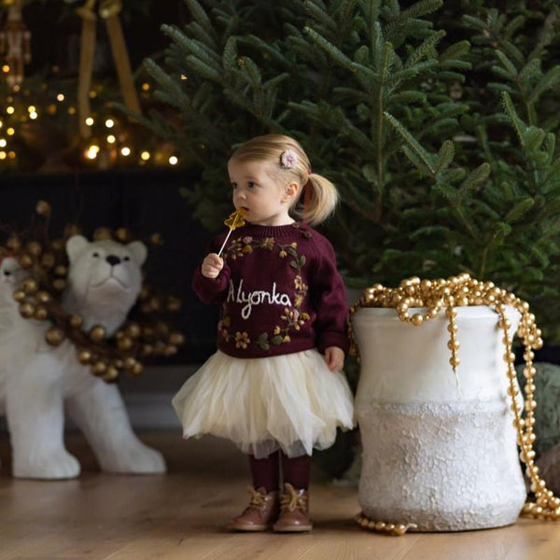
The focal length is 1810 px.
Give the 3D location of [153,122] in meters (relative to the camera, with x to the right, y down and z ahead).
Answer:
(-0.29, -0.37, 4.20)

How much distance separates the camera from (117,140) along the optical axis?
5.79m

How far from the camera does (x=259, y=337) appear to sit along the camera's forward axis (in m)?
3.35

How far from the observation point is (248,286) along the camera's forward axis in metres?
3.40

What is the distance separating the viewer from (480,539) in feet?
10.4

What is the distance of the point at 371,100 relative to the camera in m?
3.52

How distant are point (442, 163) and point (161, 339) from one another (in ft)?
4.87

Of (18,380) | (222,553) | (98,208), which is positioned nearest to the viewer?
(222,553)

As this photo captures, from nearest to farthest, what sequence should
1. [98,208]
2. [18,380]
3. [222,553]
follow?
[222,553], [18,380], [98,208]

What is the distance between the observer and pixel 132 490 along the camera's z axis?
13.5 feet

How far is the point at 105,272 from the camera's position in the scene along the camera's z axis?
174 inches

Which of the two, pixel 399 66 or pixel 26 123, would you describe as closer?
pixel 399 66

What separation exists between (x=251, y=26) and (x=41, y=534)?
4.23ft

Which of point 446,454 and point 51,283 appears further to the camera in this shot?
point 51,283

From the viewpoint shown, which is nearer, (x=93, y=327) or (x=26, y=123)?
(x=93, y=327)

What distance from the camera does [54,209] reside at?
18.8ft

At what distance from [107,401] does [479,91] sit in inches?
48.7

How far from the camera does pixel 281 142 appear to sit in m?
3.42

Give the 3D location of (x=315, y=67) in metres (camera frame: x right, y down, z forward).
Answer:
(0.08, -0.46, 3.88)

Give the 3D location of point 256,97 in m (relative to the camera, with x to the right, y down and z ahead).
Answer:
(-0.05, -0.37, 3.70)

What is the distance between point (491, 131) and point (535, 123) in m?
0.55

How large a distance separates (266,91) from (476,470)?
96 cm

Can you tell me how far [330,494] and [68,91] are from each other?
2276 mm
